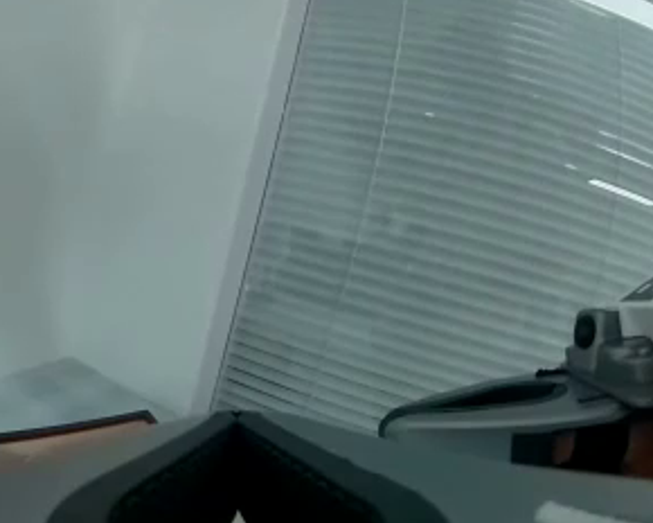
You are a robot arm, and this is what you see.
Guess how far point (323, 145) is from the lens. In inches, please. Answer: Somewhere near 20.0 in.
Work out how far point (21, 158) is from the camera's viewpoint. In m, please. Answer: About 0.337 m from the camera.
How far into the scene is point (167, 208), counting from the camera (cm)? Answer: Its depth is about 49.5 cm.
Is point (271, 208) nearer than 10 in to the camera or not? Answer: no
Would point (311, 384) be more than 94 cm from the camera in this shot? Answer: no
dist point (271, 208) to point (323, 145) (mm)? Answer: Close to 125 mm.
